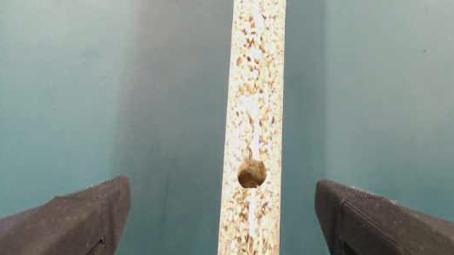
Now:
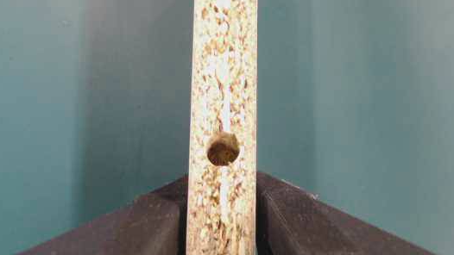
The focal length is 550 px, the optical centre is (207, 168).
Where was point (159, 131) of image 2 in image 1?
[187, 179]
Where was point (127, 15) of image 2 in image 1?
[163, 76]
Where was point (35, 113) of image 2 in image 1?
[74, 158]
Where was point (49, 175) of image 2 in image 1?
hidden
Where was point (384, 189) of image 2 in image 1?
hidden
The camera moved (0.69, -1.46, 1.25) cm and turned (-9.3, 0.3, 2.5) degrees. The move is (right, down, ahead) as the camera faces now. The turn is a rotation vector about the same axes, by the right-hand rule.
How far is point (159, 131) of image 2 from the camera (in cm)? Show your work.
Match in image 1: (187, 179)
Lens distortion: small
Without the rotation = (187, 179) rotated by (9.3, -0.3, -2.5) degrees = (182, 90)
Disparity in y = 90 − 131 = -41 px
Pixels from centre = 90 − 168 = -78 px
Depth = (focal length × move down − pixels from centre × move ahead) / disparity = (550 × (-1.46) − (-78) × 1.25) / (-41) = (-803 − (-97.5)) / (-41) = -705.5 / (-41) = 17.2 cm
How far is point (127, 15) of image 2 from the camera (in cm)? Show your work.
Match in image 1: (163, 76)
Lens distortion: small
Without the rotation = (163, 76) rotated by (9.3, -0.3, -2.5) degrees = (152, -17)
Disparity in y = -17 − 15 = -32 px
Pixels from centre = -17 − 168 = -185 px
Depth = (focal length × move down − pixels from centre × move ahead) / disparity = (550 × (-1.46) − (-185) × 1.25) / (-32) = (-803 − (-231.25)) / (-32) = -571.75 / (-32) = 17.9 cm
